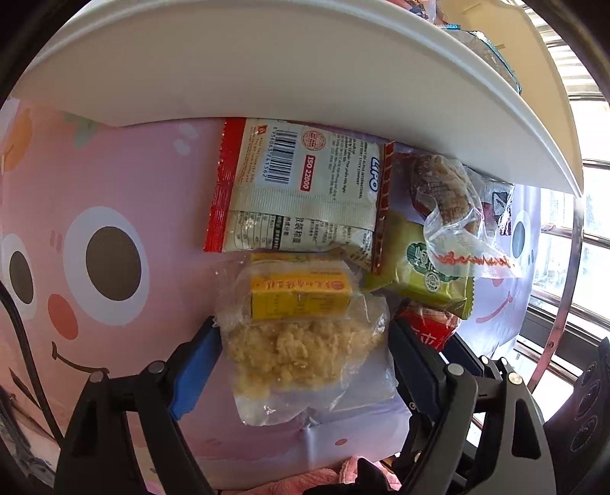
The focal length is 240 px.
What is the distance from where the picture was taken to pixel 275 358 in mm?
91

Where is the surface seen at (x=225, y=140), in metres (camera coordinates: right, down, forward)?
(-0.036, -0.054, 0.093)

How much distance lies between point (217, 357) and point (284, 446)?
12.9 cm

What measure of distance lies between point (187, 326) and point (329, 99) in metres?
0.126

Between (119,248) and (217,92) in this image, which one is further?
(119,248)

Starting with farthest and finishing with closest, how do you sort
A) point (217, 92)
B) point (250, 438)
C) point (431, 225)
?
point (250, 438) → point (431, 225) → point (217, 92)

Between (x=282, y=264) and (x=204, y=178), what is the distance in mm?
56

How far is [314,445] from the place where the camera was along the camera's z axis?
0.163 metres

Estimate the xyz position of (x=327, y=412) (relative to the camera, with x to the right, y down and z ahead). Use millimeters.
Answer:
(18, 120, 153)

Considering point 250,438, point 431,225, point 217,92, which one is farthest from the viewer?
point 250,438

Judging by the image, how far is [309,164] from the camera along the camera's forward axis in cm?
9.6

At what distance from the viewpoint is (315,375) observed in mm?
91

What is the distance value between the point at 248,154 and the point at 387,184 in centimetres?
6.6

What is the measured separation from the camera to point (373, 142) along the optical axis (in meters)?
0.103

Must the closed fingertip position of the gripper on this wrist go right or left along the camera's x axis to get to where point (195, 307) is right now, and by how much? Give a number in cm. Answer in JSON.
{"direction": "left", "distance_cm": 5.6}

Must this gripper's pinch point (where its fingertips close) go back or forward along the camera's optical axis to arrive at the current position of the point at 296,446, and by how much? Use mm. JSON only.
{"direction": "forward", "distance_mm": 27}

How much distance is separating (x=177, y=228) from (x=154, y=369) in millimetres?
65

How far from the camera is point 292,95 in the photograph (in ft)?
0.224

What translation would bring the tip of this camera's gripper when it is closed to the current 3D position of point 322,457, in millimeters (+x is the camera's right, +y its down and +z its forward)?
(20, 166, 42)

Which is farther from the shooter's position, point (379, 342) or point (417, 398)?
point (379, 342)

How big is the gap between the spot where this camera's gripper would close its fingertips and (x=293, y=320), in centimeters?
3.7

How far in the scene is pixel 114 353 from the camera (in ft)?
0.341

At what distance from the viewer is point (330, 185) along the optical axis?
99 millimetres

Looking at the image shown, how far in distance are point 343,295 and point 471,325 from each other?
177mm

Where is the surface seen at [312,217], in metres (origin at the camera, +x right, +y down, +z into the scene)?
(0.004, -0.017, 0.099)

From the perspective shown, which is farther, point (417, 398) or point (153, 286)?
point (153, 286)

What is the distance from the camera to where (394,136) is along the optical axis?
10.0 cm
